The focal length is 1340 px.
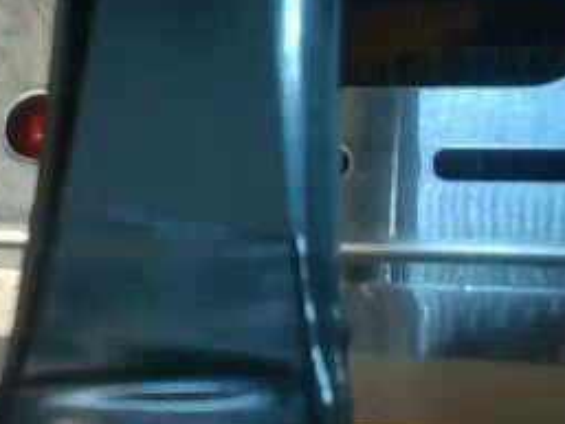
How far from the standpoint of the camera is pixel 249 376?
9.0 cm

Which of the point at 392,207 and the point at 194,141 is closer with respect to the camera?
the point at 194,141

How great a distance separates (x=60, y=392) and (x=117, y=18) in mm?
28

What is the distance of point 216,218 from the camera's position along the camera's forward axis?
9.4 centimetres

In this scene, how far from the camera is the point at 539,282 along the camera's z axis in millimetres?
191

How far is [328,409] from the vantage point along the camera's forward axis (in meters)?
0.09

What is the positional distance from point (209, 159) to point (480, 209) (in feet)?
0.34

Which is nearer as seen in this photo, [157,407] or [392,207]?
[157,407]

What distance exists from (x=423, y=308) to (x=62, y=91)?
0.10 m

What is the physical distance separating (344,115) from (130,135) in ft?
0.35

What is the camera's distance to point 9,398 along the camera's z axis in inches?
3.58

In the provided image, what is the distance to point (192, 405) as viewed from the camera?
89 millimetres

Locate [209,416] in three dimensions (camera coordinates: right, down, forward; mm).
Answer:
(-5, 14, 89)

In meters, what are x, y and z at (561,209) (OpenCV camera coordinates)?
(0.039, 0.000, 0.194)

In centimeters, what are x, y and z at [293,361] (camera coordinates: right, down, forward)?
(0.1, 1.0, 9.0)

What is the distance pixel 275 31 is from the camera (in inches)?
3.92

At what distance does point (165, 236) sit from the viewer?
9.3 centimetres

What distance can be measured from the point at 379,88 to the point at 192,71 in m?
0.11

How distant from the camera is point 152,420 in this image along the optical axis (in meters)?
0.09

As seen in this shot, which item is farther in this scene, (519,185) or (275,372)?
(519,185)
